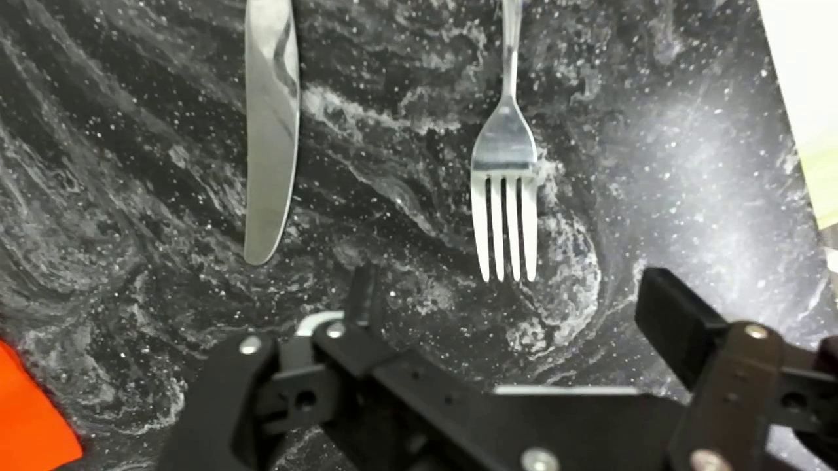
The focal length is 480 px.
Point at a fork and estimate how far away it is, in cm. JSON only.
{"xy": [505, 157], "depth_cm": 19.4}
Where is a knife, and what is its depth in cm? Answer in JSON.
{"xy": [272, 63], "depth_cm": 18.4}
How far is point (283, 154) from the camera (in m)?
0.194
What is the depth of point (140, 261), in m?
0.208
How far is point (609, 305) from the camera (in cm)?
21.2
